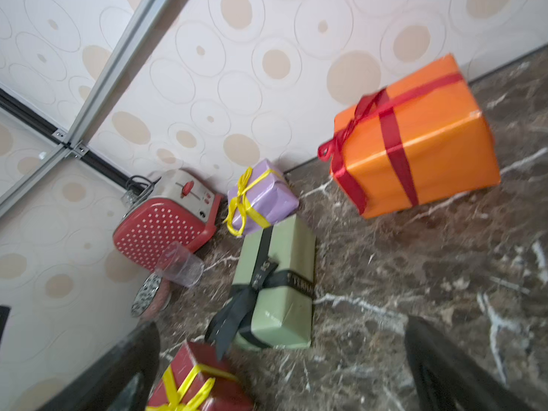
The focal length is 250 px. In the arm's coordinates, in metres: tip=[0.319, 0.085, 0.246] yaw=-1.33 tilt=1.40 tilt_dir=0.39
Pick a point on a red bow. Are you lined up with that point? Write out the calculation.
Red bow: pixel (346, 136)
Spot straight below the gripper: below the image
Offset right in the image ~ 0.018 m
Offset up in the image ~ 0.288 m
Image right, in the arm's axes = (cos(yaw), sin(yaw)) = (cos(-1.33), sin(-1.33)) = (0.238, -0.971)
Image up, in the arm's axes = (-sin(yaw), cos(yaw)) = (0.971, 0.238)
Move = offset right * image right + offset up * image up = 0.018 * (0.238, -0.971) + 0.288 * (0.971, 0.238) = (0.284, 0.051) m
Target = tip + move = (0.319, 0.085) + (0.284, 0.051) = (0.603, 0.136) m
Length of the move = sqrt(0.284**2 + 0.051**2) = 0.289 m
Lined up (within 0.02 m)? 0.289 >= 0.02, so no
